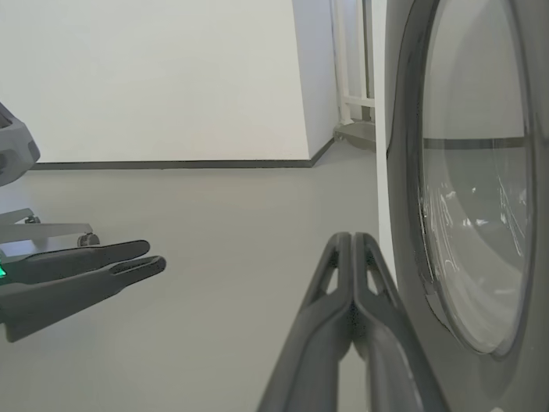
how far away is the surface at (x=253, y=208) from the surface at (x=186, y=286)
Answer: About 0.44 meters.
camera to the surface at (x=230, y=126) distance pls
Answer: About 1.76 meters.
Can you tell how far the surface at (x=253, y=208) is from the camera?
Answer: About 1.36 meters.
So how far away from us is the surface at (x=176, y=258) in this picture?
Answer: About 1.13 meters.
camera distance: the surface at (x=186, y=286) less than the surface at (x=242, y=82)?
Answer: Yep.
